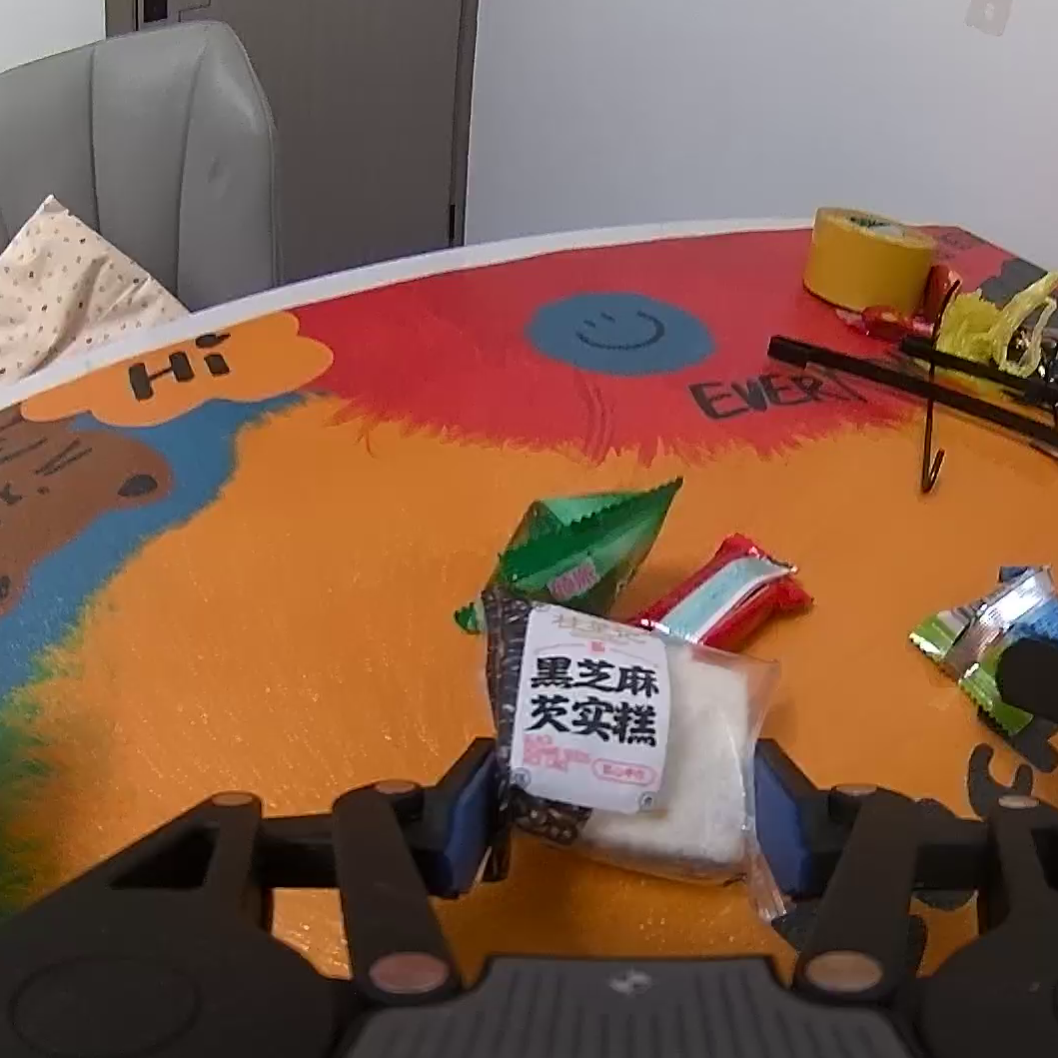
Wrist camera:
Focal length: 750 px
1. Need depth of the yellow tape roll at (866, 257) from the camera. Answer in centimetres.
The depth is 40.0 centimetres.
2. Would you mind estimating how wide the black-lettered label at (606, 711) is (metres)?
The black-lettered label at (606, 711): about 0.030 metres.
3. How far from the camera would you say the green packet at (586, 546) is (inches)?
Close to 7.5 inches.
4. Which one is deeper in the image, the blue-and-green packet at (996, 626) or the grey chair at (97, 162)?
The grey chair is farther.
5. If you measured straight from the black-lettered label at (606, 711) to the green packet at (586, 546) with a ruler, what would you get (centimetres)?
Roughly 6.0 centimetres.
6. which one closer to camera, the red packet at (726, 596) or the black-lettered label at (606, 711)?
Closer: the black-lettered label
